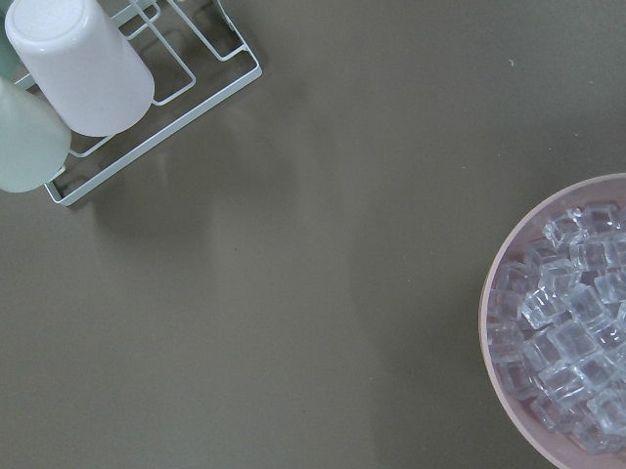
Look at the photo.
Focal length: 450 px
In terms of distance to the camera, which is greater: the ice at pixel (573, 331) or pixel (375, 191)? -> Pixel (375, 191) is more distant.
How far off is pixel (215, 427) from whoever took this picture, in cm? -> Its depth is about 39.0 centimetres.
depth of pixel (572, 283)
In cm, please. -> Estimated at 32.5 centimetres.
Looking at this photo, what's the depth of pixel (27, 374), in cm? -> 41.3 centimetres.
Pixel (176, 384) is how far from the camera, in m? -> I'd say 0.398 metres.
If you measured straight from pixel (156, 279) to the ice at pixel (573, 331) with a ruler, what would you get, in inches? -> 13.3 inches or so.
